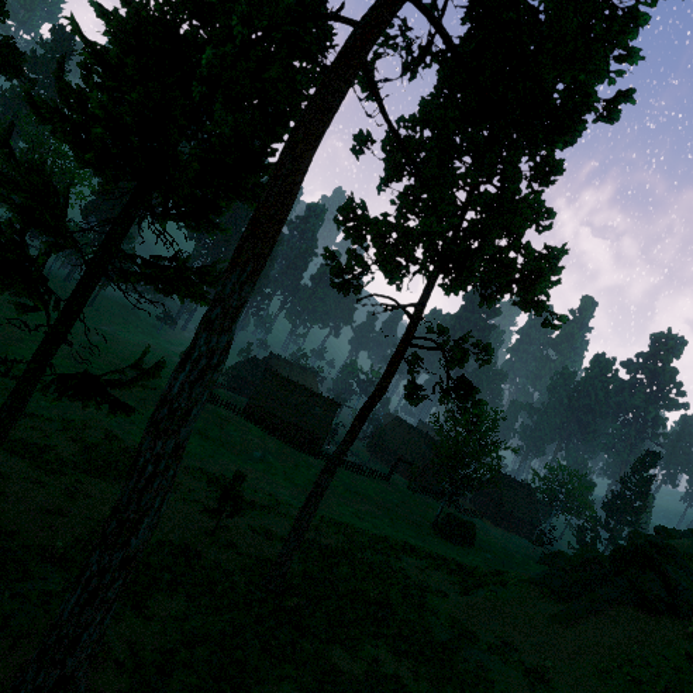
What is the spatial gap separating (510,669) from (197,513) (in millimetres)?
18361

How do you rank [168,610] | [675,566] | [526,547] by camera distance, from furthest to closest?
[526,547], [675,566], [168,610]

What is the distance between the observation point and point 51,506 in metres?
22.4

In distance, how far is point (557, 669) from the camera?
1964cm

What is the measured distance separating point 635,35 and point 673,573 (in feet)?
78.1

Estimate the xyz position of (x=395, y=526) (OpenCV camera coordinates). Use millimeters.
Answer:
(4733, 16712, 42775)

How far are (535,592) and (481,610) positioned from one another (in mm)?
3776

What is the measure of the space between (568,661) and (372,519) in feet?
78.6

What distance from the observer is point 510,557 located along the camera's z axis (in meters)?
42.7

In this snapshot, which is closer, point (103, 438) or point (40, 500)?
point (40, 500)

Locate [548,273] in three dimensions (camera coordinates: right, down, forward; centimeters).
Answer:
(816, -291, 1743)

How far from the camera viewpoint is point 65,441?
100ft

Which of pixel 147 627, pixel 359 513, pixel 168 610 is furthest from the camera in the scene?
pixel 359 513

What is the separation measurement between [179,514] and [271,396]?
40516 millimetres

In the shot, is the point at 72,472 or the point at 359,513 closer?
the point at 72,472

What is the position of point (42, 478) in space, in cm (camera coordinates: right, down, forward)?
(-1552, 674, 2478)

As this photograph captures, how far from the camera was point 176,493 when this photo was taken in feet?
98.5

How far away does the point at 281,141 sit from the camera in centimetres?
1537

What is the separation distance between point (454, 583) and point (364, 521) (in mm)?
12361

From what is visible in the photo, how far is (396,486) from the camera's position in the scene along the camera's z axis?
63.0 metres

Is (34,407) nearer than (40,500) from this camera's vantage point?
No

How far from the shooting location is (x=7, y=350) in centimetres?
4300

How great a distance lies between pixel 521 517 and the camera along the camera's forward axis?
74.5m
